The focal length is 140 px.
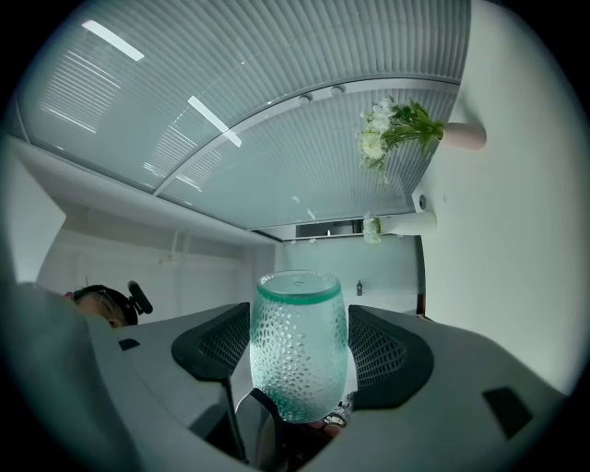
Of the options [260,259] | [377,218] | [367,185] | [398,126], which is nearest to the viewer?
[398,126]

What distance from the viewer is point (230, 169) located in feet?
2.102

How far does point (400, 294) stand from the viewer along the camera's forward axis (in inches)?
67.77

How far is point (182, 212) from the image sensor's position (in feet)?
3.602

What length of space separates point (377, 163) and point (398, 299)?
2245mm

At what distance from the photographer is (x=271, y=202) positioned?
103.8 cm

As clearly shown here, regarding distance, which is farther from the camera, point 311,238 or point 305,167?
point 311,238

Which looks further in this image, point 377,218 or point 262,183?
point 262,183

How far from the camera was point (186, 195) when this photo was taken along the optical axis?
0.878 m

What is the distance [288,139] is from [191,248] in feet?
7.962

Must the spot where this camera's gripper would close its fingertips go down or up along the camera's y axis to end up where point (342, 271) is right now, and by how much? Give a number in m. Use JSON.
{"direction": "down", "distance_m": 0.496}

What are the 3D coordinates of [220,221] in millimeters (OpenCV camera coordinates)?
(-835, -173, 1417)

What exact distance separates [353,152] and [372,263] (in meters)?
1.896

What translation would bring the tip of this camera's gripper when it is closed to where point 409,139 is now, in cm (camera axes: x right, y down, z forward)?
(27.3, -28.3, 12.6)

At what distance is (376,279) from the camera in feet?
6.269

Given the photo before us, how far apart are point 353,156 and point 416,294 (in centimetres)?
224.6

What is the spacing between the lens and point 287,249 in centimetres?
261.4

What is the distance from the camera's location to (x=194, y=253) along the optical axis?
200.4cm

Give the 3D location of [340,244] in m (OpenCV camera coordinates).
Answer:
(0.728, 0.123, 2.237)

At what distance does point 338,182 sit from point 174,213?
1490 mm

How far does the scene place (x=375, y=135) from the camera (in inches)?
9.31

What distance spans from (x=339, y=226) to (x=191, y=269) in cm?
278.6

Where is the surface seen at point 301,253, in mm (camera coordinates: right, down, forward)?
(96, 298, 2471)

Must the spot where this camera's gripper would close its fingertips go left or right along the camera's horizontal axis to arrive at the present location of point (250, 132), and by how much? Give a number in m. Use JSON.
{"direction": "left", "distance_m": 0.167}

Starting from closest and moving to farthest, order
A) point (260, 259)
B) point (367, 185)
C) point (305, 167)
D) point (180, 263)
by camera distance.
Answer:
point (305, 167)
point (367, 185)
point (180, 263)
point (260, 259)

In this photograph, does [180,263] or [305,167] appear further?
[180,263]

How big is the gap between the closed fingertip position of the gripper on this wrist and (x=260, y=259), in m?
2.872
